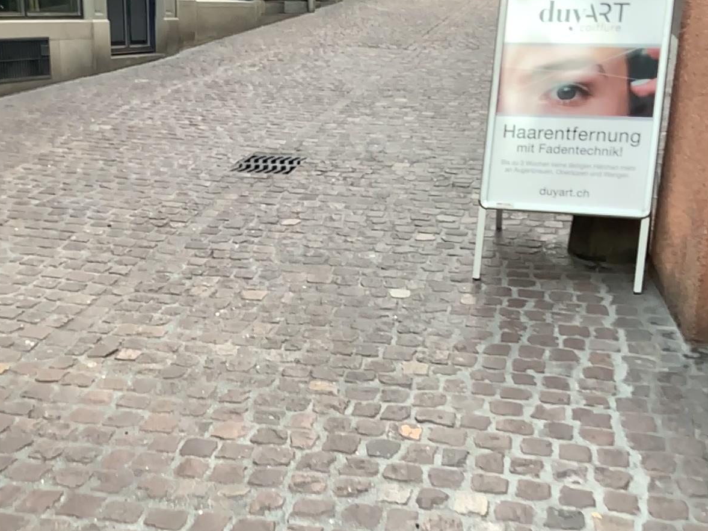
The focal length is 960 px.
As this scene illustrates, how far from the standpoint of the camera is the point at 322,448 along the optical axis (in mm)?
2648

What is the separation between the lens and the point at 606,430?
108 inches

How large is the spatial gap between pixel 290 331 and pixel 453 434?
35.1 inches

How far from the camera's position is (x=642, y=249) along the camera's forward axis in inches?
149

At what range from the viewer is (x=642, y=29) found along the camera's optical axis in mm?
3681

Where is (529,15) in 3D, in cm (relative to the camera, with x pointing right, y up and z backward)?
(67, 96, -378)

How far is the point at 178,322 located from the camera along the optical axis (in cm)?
349

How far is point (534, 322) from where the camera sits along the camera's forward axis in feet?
11.4

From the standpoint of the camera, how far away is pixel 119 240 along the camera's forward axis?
4327 millimetres

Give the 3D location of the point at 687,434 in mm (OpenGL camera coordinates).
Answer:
(925, -473, -2738)

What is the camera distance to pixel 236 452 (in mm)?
2625

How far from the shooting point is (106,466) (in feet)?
8.37

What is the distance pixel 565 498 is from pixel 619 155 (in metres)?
1.71

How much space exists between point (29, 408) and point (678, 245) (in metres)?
2.18

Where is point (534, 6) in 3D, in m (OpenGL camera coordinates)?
(0.69, 0.99, -3.78)
